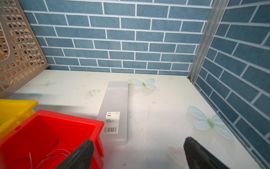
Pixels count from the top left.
Which one is deeper in the image, the red bin located at (x=65, y=117) or the frosted pen case located at (x=115, y=102)?
the frosted pen case

Tell me how wide the frosted pen case located at (x=115, y=102) is. (Unit: mm) No need to be exact.
73 mm

What is the direct line distance between the red bin located at (x=65, y=117) and the frosted pen case located at (x=115, y=102)? (Unit: mm) No need to be exact.
131 mm

